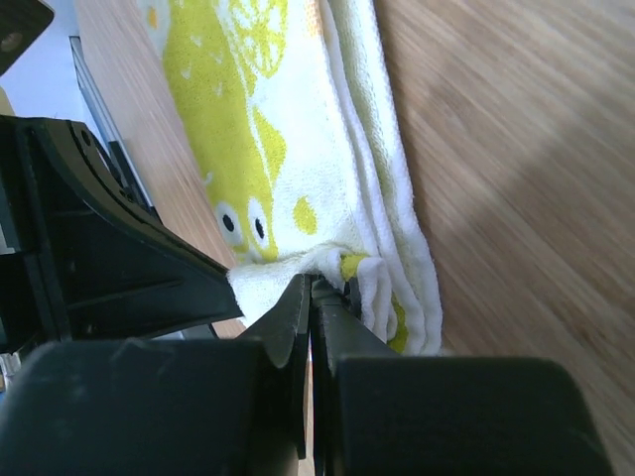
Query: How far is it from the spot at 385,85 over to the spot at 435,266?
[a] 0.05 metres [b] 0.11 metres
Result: a
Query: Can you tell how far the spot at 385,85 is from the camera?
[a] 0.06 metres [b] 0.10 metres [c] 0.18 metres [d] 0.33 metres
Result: b
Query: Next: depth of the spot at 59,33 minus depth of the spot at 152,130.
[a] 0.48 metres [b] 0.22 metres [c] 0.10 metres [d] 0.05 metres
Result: b
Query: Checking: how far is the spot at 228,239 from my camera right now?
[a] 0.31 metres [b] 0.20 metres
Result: b
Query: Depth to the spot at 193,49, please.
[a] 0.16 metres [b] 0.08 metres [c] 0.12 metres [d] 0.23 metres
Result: a
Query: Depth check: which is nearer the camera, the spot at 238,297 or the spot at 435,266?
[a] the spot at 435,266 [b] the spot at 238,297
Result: a
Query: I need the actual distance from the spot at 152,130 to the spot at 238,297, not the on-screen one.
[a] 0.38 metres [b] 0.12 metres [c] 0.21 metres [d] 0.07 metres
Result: c
